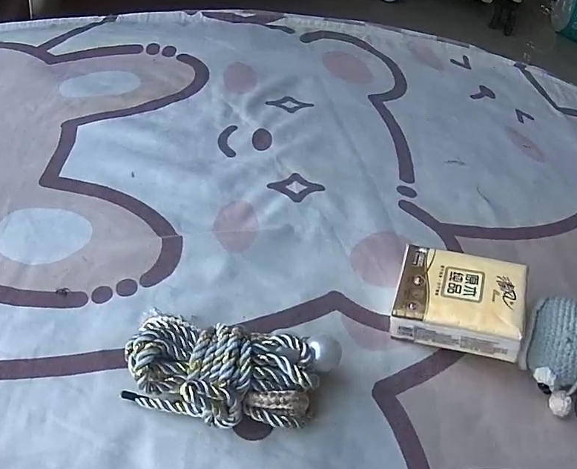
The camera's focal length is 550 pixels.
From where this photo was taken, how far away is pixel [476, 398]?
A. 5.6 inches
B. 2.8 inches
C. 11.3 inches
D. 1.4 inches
C.
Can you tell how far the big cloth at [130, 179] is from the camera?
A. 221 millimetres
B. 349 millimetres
B.
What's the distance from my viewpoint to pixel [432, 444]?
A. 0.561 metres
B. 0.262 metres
B.
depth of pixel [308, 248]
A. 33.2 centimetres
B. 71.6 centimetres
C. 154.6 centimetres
A.
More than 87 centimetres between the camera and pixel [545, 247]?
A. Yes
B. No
B.
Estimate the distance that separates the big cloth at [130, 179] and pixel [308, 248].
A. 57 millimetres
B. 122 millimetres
B.
